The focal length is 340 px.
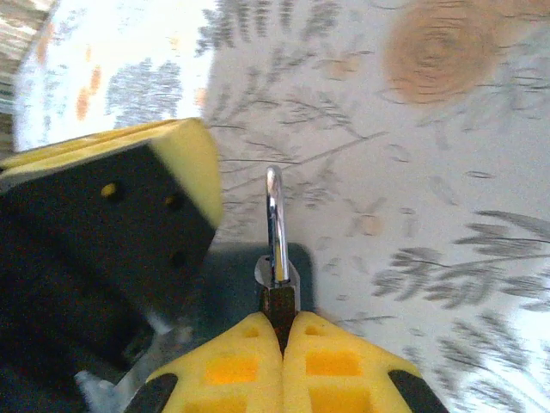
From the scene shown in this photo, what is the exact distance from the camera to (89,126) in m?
0.352

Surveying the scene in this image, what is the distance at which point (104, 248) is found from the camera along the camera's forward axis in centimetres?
7.9

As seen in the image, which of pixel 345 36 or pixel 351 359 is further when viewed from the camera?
pixel 345 36

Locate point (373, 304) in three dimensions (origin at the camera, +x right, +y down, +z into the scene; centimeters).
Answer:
(4.3, 4.4, 15.1)

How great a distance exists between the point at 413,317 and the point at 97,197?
0.414 feet

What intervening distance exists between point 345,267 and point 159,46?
0.227 meters

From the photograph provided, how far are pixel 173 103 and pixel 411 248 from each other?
0.200m

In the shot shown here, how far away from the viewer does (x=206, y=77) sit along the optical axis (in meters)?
0.227

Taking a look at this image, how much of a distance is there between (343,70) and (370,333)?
0.406 feet

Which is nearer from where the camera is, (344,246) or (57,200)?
(57,200)

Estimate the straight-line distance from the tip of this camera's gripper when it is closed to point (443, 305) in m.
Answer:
0.075

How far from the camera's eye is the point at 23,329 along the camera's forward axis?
0.071 m

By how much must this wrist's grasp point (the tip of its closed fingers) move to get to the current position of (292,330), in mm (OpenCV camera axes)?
(2, -6, -13)

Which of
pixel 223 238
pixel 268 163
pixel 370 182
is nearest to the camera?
pixel 370 182

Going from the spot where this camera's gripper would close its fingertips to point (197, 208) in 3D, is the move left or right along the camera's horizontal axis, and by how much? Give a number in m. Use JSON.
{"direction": "left", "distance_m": 0.025}

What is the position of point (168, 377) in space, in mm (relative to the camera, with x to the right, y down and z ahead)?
(-21, 33, 64)

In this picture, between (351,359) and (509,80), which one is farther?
(509,80)

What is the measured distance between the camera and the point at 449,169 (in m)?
0.131

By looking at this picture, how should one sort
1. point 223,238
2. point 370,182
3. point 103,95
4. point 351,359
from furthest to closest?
point 103,95 → point 223,238 → point 370,182 → point 351,359

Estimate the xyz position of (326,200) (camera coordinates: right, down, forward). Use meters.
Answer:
(0.024, -0.003, 0.167)

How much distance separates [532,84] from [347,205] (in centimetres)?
8.2

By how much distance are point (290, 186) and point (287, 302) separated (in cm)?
9.9

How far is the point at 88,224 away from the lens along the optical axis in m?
0.076

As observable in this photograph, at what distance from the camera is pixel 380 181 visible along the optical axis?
0.149 metres

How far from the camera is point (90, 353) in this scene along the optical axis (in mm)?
78

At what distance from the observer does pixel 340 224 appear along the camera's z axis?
16.2 cm

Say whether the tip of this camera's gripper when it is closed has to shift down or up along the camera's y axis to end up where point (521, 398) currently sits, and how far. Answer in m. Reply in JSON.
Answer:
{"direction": "down", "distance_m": 0.031}
